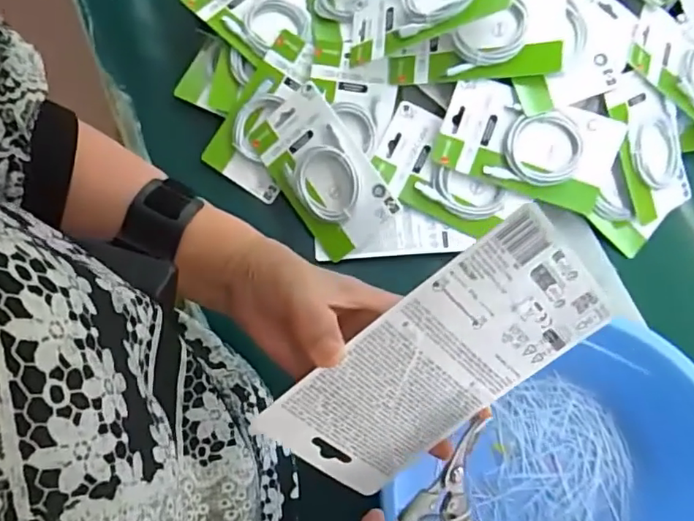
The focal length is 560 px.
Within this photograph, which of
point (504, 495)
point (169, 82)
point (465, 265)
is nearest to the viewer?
point (465, 265)

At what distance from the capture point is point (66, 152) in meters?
0.350

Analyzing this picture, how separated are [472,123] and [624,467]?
390 millimetres

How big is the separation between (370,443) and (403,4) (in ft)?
1.575

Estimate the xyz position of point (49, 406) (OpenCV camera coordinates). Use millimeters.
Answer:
(-94, 46, 178)

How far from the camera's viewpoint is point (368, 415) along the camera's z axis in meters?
0.309

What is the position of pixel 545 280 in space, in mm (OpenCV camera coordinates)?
(100, 10, 283)

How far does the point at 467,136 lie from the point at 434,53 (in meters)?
0.101

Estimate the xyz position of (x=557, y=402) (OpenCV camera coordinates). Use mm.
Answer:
(221, 150, 593)

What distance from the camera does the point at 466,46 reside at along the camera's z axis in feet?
1.967

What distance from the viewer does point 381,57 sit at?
62.3cm

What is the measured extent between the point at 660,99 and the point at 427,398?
20.52 inches

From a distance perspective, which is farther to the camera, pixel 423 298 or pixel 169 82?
pixel 169 82

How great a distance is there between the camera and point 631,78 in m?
0.626

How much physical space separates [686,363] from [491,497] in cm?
22.8

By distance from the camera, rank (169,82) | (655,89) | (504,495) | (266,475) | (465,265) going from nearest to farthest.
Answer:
(465,265) < (266,475) < (504,495) < (655,89) < (169,82)

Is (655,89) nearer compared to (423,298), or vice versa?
(423,298)

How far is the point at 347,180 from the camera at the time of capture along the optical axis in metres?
0.611

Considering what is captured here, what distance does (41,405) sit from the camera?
0.177 m

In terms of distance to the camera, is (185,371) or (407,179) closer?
(185,371)

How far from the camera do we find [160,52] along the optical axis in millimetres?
738

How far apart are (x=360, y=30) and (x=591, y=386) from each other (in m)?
0.474

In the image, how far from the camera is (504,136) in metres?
0.613
